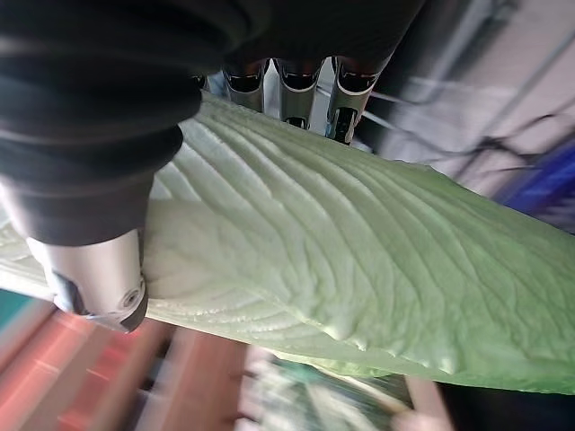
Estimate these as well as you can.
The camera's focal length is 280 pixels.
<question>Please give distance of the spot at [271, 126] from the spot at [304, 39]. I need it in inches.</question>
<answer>My estimate is 1.3 inches.</answer>
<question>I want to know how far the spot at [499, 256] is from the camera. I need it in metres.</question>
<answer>0.099 metres.</answer>
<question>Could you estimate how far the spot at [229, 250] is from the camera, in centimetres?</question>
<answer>8.8 centimetres.</answer>
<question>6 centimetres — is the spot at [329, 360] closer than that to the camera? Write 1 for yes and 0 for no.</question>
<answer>0</answer>
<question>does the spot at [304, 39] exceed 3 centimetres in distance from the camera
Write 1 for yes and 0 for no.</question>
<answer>1</answer>
